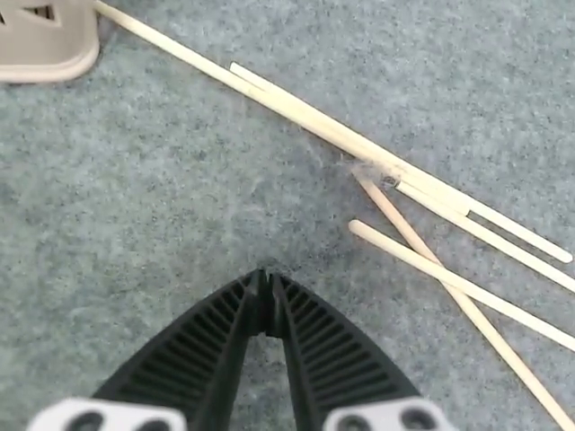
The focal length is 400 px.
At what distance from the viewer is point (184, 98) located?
7.22 inches

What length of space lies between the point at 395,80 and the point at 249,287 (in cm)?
15.2

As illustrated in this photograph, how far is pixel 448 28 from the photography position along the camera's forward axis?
0.803 ft

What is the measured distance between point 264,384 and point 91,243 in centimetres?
8.5

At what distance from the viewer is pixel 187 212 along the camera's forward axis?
0.168 m

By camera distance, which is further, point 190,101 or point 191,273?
point 190,101

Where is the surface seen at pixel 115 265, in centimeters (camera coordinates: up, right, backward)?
(-1.9, -6.9, -15.4)

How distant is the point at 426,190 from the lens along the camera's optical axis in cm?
19.8

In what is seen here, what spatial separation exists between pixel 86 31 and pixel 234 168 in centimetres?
8.1

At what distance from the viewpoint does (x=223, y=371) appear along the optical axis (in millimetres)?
90

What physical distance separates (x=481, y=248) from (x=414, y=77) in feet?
0.324

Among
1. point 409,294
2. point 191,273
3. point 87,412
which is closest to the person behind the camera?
point 87,412

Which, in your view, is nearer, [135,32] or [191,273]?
[191,273]

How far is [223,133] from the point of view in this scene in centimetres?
18.3

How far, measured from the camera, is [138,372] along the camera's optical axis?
0.276 ft

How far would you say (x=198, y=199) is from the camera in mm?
171

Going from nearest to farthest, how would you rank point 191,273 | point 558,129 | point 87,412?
point 87,412 → point 191,273 → point 558,129

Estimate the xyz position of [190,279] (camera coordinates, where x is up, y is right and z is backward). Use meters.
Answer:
(-0.025, -0.042, -0.159)

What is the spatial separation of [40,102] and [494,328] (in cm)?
22.1

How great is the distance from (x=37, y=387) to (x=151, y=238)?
6.2cm

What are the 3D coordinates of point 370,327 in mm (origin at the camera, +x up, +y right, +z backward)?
(-48, 32, -174)

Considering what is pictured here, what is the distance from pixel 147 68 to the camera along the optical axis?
0.183m
